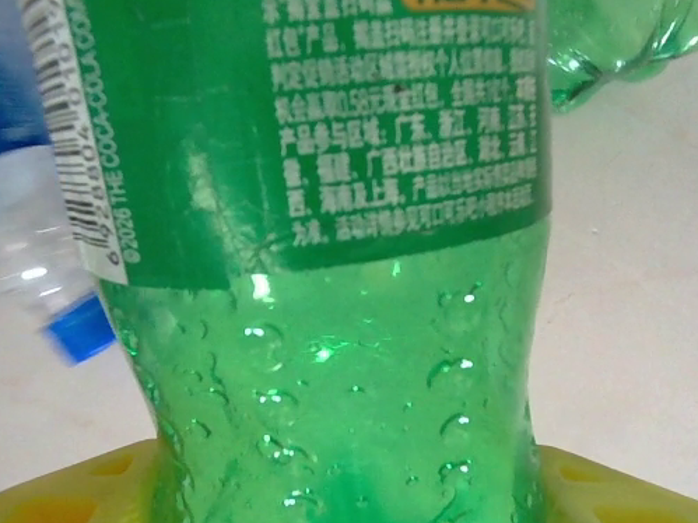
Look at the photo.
Query: is the camera less than 12 centimetres away from the green bottle at (333, 294)
A: No
B: Yes
Result: B: Yes
Query: Identify the one closer to the camera: the spot at pixel (653, 371) or the spot at pixel (467, 302).
A: the spot at pixel (653, 371)
B: the spot at pixel (467, 302)
Result: B: the spot at pixel (467, 302)
Query: Range to the spot at pixel (620, 72)?
A: 15.5 centimetres
B: 9.8 centimetres
Result: A: 15.5 centimetres
